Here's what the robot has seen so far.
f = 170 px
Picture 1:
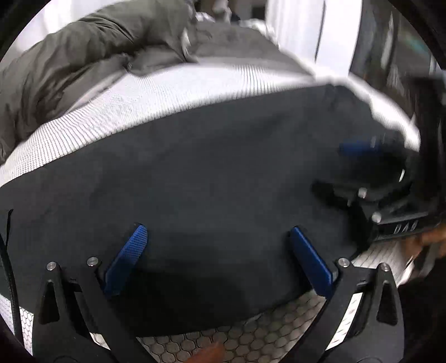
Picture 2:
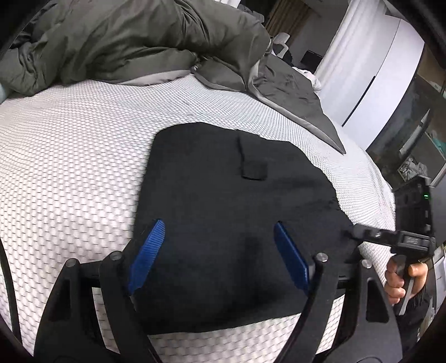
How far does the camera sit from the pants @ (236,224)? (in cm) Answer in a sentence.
The camera is separated from the pants @ (236,224) by 18.1 centimeters.
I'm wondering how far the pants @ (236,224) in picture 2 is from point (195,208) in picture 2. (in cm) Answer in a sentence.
Going straight from point (195,208) in picture 2 to the pants @ (236,224) in picture 2 covers 4.7 centimeters.
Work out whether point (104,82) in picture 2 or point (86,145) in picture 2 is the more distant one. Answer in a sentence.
Between point (104,82) in picture 2 and point (86,145) in picture 2, the object deeper in the scene is point (104,82) in picture 2.
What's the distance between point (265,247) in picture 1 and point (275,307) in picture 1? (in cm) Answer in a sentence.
The real-world distance between point (265,247) in picture 1 and point (275,307) in picture 1 is approximately 5.7 centimeters.
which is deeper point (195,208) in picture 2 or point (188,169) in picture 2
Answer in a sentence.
Out of point (195,208) in picture 2 and point (188,169) in picture 2, the one further from the camera is point (188,169) in picture 2.
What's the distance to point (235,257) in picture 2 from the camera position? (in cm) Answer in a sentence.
The camera depth at point (235,257) in picture 2 is 15.3 centimeters.
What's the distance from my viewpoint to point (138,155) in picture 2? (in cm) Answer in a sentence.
As far as I can tell, point (138,155) in picture 2 is 22.7 centimeters from the camera.
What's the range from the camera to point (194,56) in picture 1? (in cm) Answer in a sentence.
From where the picture was taken, point (194,56) in picture 1 is about 50.5 centimeters away.
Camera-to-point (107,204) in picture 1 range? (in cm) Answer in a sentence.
Along the camera's viewing axis, point (107,204) in picture 1 is 16.1 centimeters out.
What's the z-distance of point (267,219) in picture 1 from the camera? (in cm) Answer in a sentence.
The distance between the lens and point (267,219) in picture 1 is 15.6 centimeters.
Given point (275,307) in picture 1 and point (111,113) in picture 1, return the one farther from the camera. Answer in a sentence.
Measured from the camera, the farther of point (275,307) in picture 1 and point (111,113) in picture 1 is point (111,113) in picture 1.
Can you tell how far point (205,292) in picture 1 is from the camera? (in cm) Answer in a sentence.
Measured from the camera, point (205,292) in picture 1 is 11.8 centimeters away.
